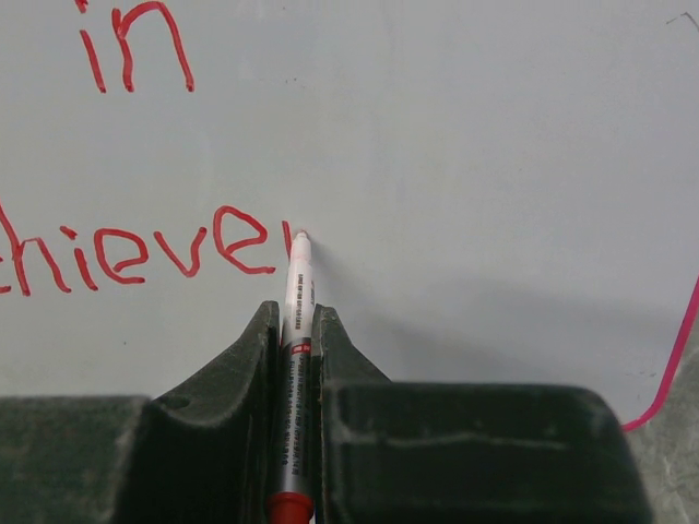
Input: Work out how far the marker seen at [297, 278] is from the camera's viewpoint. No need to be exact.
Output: 16 cm
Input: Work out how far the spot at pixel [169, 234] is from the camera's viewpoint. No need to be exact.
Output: 19 cm
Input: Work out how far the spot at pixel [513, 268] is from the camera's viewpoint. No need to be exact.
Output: 21 cm
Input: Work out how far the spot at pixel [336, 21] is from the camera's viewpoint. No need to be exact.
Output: 17 cm
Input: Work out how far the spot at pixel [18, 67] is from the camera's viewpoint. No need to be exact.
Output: 16 cm
